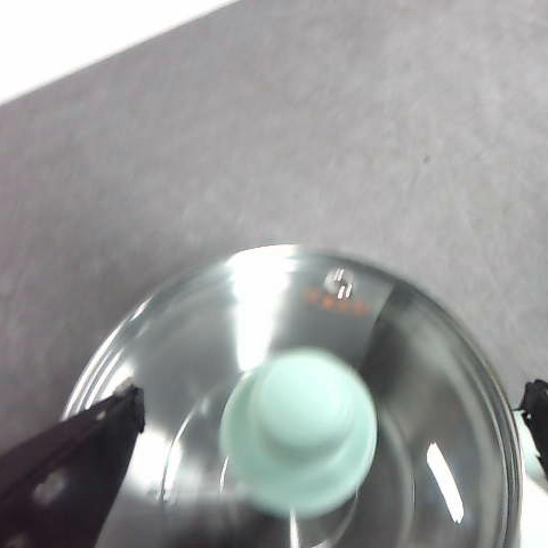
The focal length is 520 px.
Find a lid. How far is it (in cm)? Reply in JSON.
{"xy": [270, 331], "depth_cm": 22.6}
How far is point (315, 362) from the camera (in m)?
0.153
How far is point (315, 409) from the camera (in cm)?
14.5
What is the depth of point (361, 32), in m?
0.551
